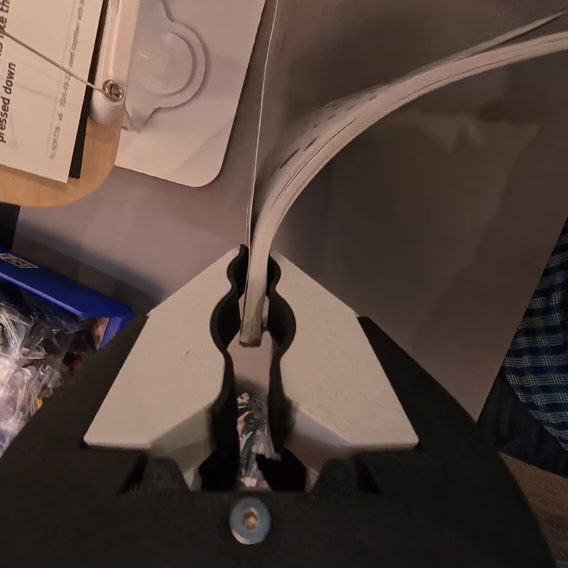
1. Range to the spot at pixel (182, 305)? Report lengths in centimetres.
It's about 9.6cm away.
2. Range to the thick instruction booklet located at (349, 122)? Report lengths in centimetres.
It's about 12.8cm away.
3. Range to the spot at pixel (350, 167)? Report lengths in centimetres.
It's about 36.2cm away.
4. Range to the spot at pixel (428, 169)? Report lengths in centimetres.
It's about 36.1cm away.
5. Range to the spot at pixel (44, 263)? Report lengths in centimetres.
It's about 38.2cm away.
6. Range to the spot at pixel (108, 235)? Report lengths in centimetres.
It's about 37.7cm away.
